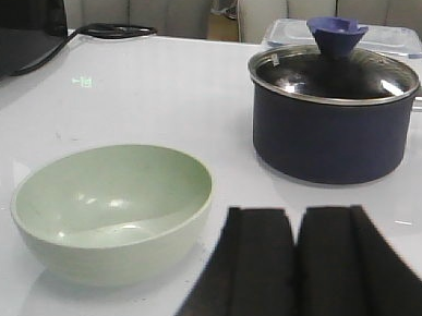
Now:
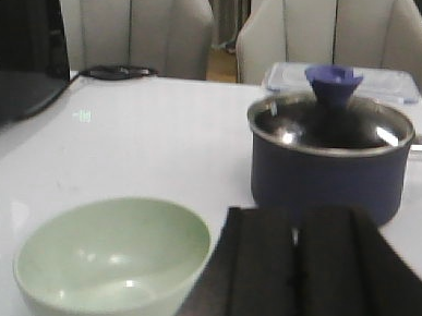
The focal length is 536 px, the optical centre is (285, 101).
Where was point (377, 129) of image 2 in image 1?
[382, 80]
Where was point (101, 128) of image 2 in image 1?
[101, 82]
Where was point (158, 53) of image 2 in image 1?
[158, 12]
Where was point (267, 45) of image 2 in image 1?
[268, 5]
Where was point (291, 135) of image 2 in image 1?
[293, 85]
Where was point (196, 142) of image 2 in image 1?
[197, 96]
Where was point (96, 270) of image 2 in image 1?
[97, 216]
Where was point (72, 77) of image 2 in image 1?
[70, 35]
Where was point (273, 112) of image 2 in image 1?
[274, 63]
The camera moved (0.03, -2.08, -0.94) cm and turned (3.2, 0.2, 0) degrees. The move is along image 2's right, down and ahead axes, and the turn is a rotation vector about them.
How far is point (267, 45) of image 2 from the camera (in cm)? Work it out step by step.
In image 1: (268, 5)
Lens distortion: small
With the camera's turn undone = (268, 5) rotated by (-3.2, -0.2, 0) degrees = (266, 36)
Parallax in y = 36 - 45 = -9 px, too small to triangulate
Depth ≈ 132.8 cm
